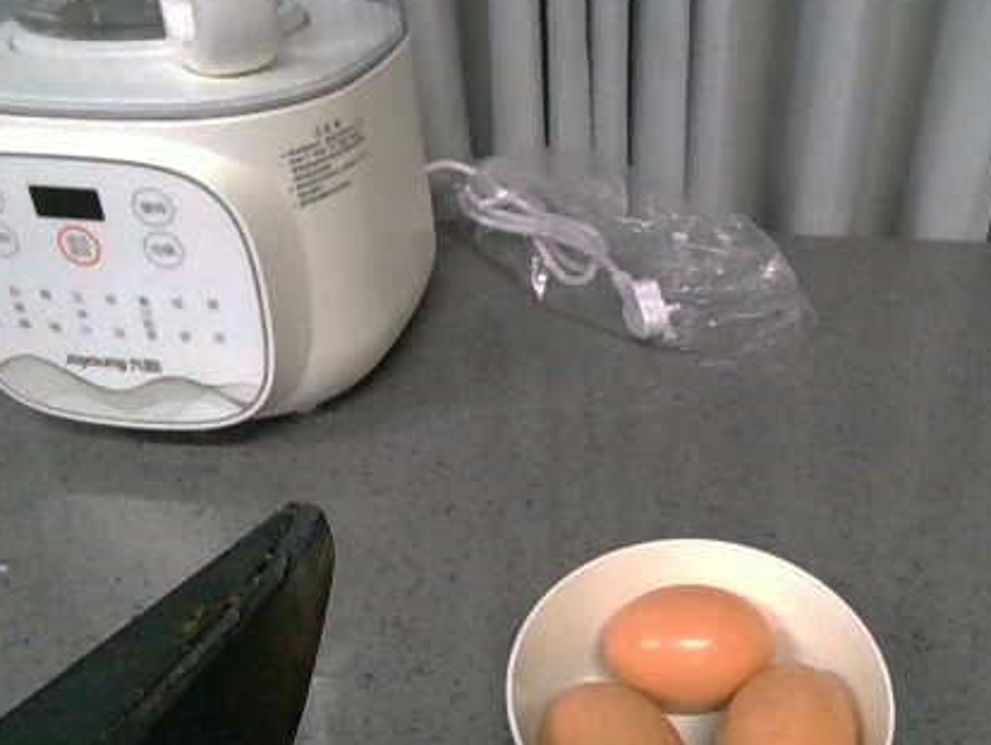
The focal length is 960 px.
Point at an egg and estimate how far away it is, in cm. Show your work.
Location: (688, 645)
Endpoints: (639, 598), (732, 691)
Apparent size = √((732 − 639)² + (691 − 598)²) = 132 px
Real size ≈ 4.3 cm
Depth = focal length × real size ÷ apparent size = 960 × 4.3 ÷ 132 = 31.3 cm
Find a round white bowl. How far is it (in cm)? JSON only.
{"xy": [532, 655], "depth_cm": 30.3}
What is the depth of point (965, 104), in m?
0.636
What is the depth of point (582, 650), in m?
0.321
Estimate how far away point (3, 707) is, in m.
0.331
